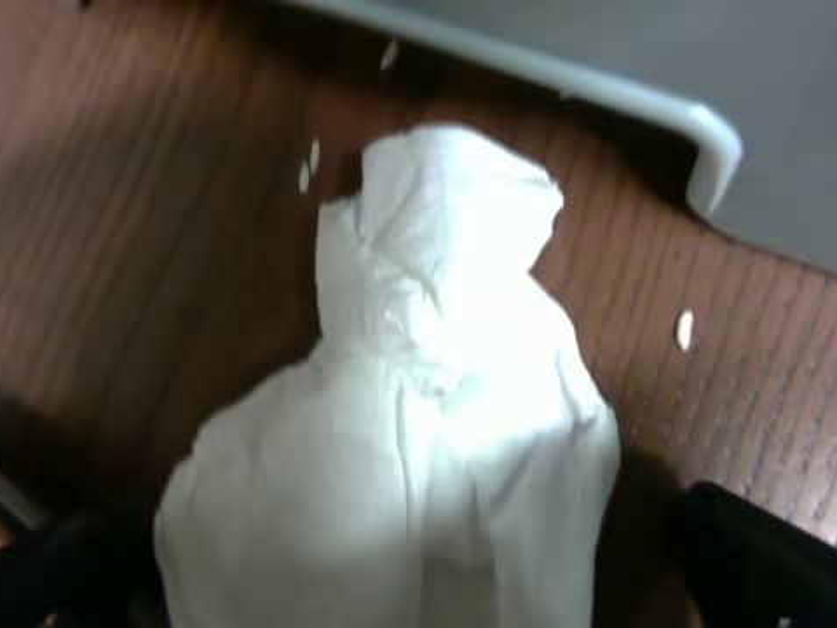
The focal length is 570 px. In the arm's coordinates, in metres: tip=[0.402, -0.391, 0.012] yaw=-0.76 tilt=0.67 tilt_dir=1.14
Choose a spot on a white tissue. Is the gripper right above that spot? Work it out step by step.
White tissue: pixel (384, 499)
Where the gripper would land: (404, 515)
Error right in the image ≈ 0.001 m
Error up in the image ≈ 0.005 m
Image right, in the arm's axes = (cos(yaw), sin(yaw)) = (cos(-0.76), sin(-0.76)) = (0.725, -0.689)
Image up, in the arm's axes = (-sin(yaw), cos(yaw)) = (0.689, 0.725)
Move = error right * image right + error up * image up = 0.001 * (0.725, -0.689) + 0.005 * (0.689, 0.725) = (0.004, 0.003) m
Goal = tip + move = (0.402, -0.391) + (0.004, 0.003) = (0.406, -0.388) m
Length of the move = sqrt(0.004^2 + 0.003^2) = 0.005 m
Lined up (within 0.02 m)? 0.005 < 0.02, so yes
